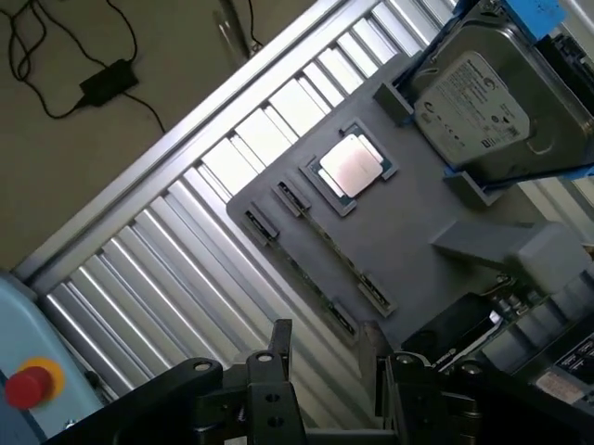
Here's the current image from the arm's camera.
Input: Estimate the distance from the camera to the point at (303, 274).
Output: about 31.8 cm
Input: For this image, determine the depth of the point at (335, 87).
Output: about 32.1 cm
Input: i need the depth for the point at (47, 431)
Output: about 29.1 cm
